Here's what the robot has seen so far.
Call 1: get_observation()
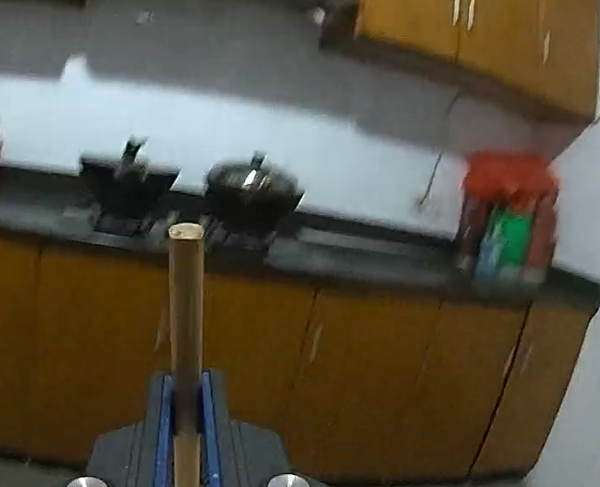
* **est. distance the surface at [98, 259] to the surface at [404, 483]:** 135 cm
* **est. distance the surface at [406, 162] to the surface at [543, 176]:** 62 cm
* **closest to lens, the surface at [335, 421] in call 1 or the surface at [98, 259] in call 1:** The surface at [98, 259] in call 1
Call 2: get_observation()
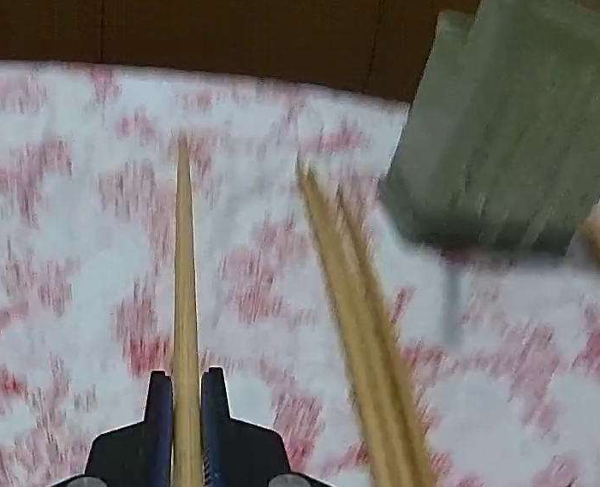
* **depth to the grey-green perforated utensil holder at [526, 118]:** 23 cm
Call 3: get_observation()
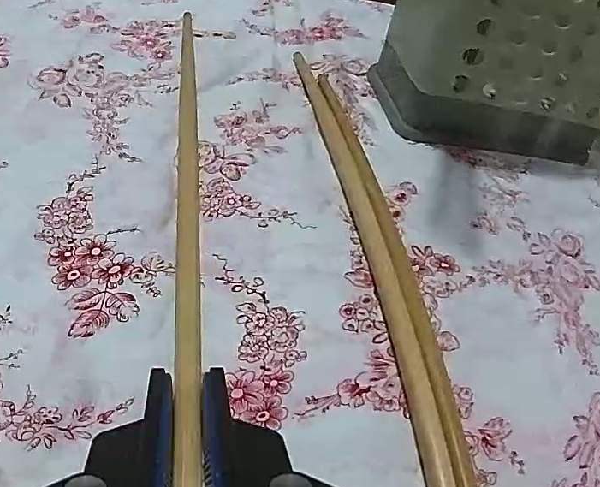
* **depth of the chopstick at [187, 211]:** 16 cm
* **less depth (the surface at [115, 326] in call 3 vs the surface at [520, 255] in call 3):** The surface at [115, 326] in call 3
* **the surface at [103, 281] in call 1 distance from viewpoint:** 131 cm
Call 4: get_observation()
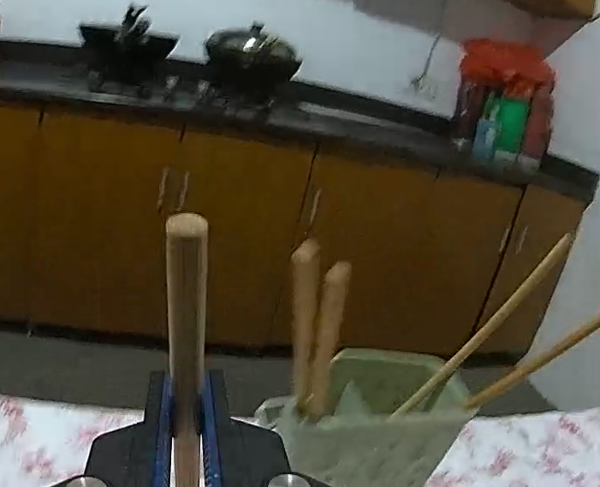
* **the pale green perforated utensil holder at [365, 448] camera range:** 30 cm
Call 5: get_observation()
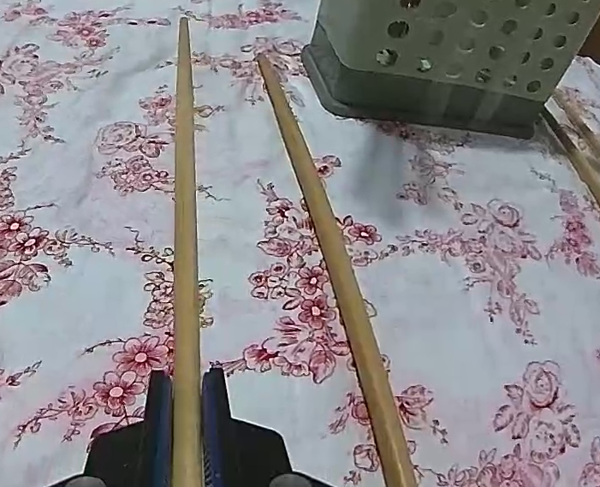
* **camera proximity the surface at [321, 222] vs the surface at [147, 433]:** The surface at [147, 433]
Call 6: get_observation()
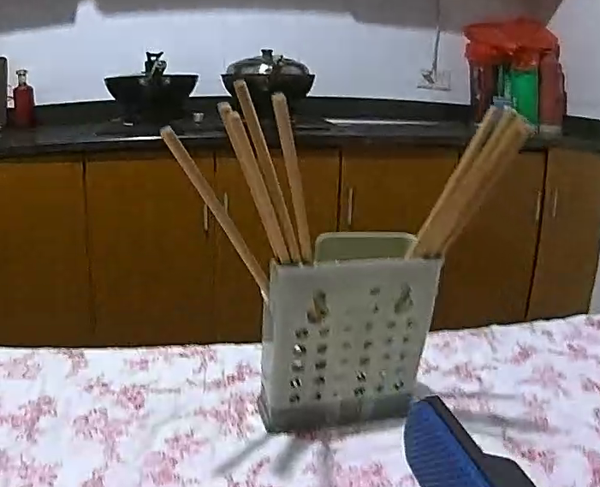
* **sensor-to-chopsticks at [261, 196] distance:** 33 cm
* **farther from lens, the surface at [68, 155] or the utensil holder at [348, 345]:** The surface at [68, 155]
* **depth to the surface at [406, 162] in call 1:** 212 cm
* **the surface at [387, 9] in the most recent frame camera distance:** 207 cm
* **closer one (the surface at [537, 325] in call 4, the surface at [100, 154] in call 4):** The surface at [100, 154] in call 4
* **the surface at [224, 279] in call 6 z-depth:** 161 cm
